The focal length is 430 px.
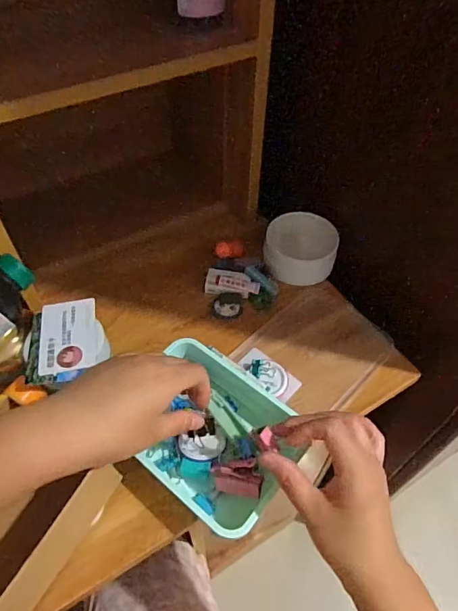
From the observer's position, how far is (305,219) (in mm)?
548

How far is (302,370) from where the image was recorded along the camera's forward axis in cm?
48.7

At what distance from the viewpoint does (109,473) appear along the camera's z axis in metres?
0.403

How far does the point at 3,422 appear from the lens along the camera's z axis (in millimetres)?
282

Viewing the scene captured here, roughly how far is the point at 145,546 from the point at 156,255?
0.368 meters

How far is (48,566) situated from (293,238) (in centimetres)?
42.7

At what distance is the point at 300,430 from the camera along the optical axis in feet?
1.121

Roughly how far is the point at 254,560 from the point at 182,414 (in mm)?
680

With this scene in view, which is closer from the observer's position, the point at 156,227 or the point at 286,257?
the point at 286,257

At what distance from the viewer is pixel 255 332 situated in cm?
52.3

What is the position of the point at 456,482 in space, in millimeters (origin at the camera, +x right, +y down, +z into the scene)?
(575, 447, 1100)

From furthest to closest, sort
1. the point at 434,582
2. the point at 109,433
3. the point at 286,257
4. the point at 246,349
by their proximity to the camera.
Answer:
the point at 434,582 → the point at 286,257 → the point at 246,349 → the point at 109,433

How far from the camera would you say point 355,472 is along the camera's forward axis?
31.4 centimetres

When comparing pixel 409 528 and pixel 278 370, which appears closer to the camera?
pixel 278 370

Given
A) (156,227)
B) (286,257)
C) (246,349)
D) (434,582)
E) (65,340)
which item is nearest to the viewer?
(65,340)

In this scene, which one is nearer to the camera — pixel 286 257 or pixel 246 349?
pixel 246 349

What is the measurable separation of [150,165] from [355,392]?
400 millimetres

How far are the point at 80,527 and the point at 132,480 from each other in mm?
57

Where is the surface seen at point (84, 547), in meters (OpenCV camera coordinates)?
(-0.125, 0.209, 0.376)

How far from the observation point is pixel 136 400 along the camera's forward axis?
31.0 cm

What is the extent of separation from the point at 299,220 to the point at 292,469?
0.318 metres

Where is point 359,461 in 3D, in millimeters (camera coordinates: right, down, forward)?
(96, 115, 321)

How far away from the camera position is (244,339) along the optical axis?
1.695 ft
